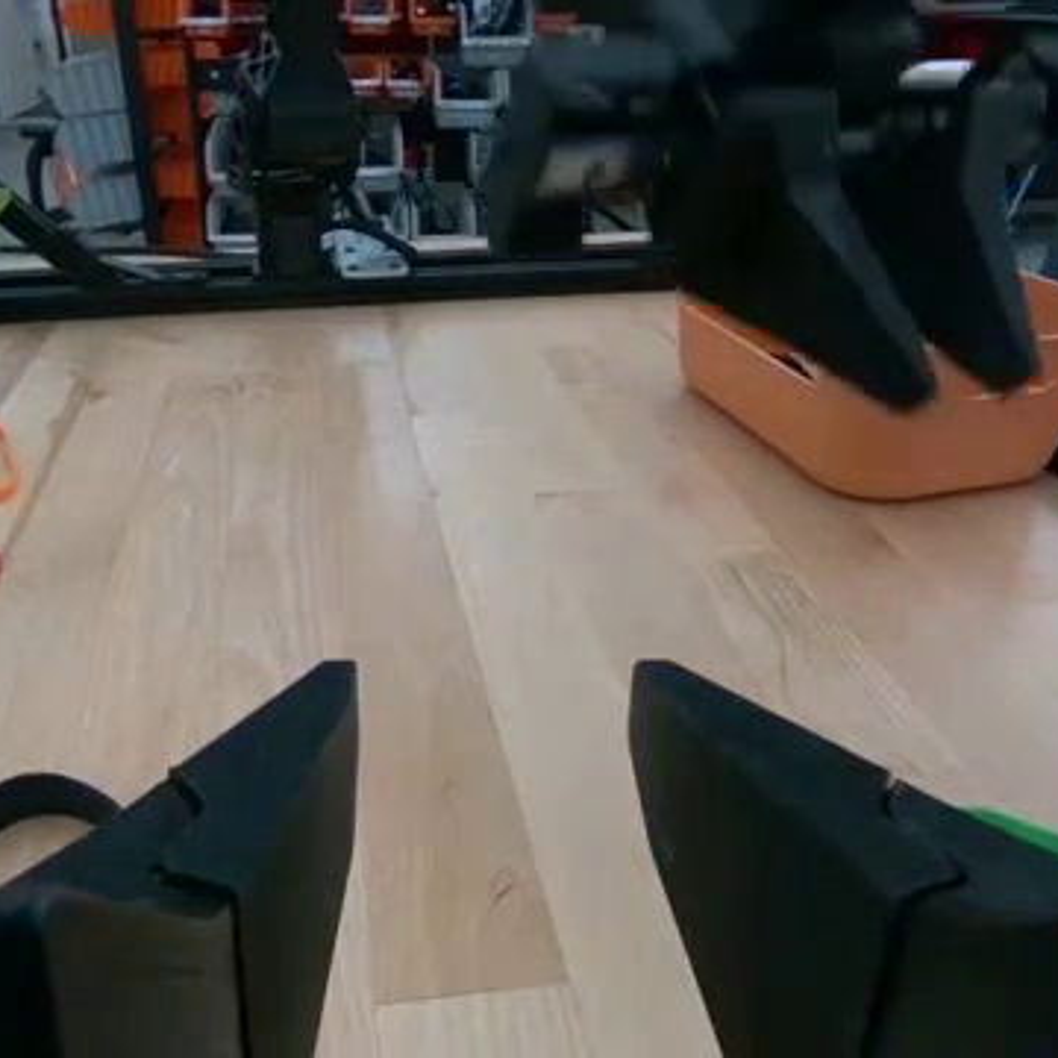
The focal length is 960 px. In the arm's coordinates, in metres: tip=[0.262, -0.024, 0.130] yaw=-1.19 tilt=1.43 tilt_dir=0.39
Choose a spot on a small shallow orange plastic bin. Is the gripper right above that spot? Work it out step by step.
Small shallow orange plastic bin: at (977, 439)
Spot straight below the gripper: below the picture
Gap right in the picture ≈ 0.235 m
Gap up in the picture ≈ 0.295 m
Picture right, in the arm's axes = (cos(yaw), sin(yaw)) = (cos(-1.19), sin(-1.19)) = (0.372, -0.928)
Picture up, in the arm's axes = (-sin(yaw), cos(yaw)) = (0.928, 0.372)
Move = gap right * picture right + gap up * picture up = 0.235 * (0.372, -0.928) + 0.295 * (0.928, 0.372) = (0.361, -0.108) m
Target = tip + move = (0.262, -0.024) + (0.361, -0.108) = (0.623, -0.132) m
Length of the move = sqrt(0.361^2 + (-0.108)^2) = 0.377 m
Lined up (within 0.02 m)? 0.377 >= 0.02, so no
